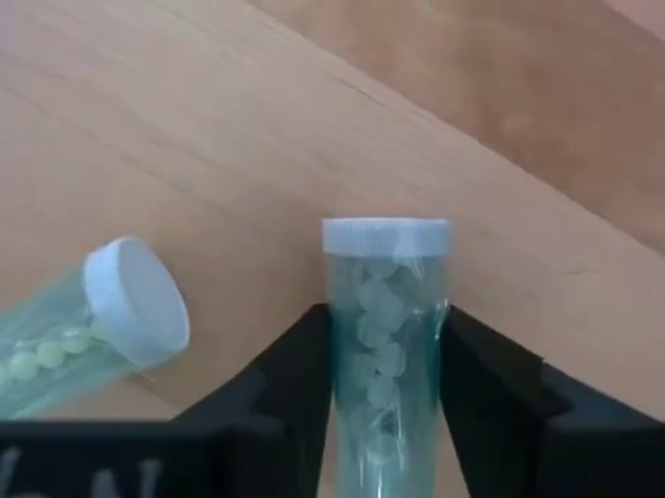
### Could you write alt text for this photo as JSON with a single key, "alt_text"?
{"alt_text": "Two translucent greenish tubes with white caps on a wooden surface, one of them between the black fingers of a gripper"}

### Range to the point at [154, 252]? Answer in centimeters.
10

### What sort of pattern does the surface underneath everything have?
Faint wood grain

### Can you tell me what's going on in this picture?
A dark gripper is positioned around a clear, greenish tube with a white cap and small pale pieces inside, while a similar tube lies nearby on a wooden surface.

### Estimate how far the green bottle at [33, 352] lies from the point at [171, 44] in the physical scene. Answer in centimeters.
7

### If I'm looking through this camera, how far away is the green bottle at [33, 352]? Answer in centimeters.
9

